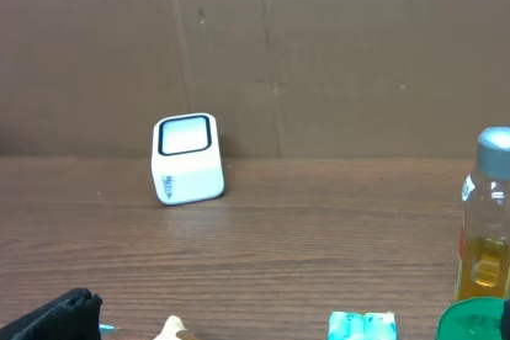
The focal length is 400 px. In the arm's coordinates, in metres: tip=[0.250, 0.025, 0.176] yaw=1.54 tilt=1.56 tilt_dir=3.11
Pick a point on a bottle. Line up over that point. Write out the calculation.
Bottle: at (495, 228)
Going straight down, the gripper lands: below the image
Gap right in the image ≈ 0.117 m
Gap up in the image ≈ 0.152 m
Image right, in the arm's axes = (cos(yaw), sin(yaw)) = (cos(1.54), sin(1.54)) = (0.031, 1.000)
Image up, in the arm's axes = (-sin(yaw), cos(yaw)) = (-1.000, 0.031)
Move = gap right · image right + gap up · image up = 0.117 · (0.031, 1.000) + 0.152 · (-1.000, 0.031) = (-0.148, 0.122) m
New position = tip + move = (0.250, 0.025) + (-0.148, 0.122) = (0.102, 0.147) m
Length of the move = √((-0.148)² + 0.122²) = 0.192 m
Lined up to begin with (within 0.02 m)? 0.192 ≥ 0.02, so no
